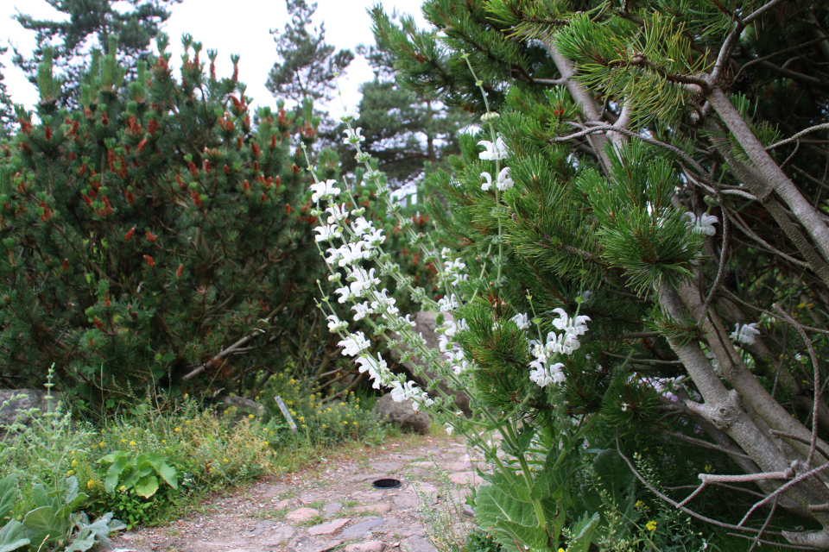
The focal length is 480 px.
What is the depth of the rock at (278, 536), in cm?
268.8
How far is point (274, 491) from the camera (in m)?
3.42
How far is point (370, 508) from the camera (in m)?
3.08
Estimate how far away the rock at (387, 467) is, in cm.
415.6
